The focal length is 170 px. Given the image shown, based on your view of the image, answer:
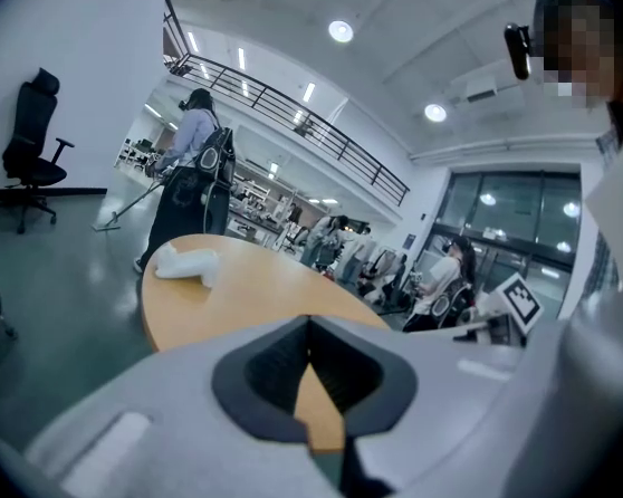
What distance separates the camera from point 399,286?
11.282ft

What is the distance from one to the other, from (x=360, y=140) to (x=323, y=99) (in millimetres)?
1335

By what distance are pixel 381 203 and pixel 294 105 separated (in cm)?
309.8

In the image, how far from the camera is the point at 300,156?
330.1 centimetres

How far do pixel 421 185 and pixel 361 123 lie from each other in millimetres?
2132

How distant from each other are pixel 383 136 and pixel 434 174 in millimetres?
1572

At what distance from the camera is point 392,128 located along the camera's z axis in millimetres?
3405

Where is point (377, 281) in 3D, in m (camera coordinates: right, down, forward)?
(1.522, 0.765, 3.759)

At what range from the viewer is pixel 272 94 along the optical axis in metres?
2.833

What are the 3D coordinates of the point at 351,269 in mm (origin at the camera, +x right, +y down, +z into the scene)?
(993, 522, 4193)

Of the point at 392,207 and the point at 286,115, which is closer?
the point at 286,115

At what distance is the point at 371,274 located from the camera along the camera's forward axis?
12.917 feet

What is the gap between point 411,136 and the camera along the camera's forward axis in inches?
131.43

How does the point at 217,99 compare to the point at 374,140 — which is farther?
the point at 374,140

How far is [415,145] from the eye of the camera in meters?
3.512

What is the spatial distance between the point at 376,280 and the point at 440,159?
3.257m

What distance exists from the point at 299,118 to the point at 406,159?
9.625ft

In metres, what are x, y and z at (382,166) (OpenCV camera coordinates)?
(1.757, -1.966, 3.690)

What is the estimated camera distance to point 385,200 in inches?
151.13

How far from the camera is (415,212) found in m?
3.640
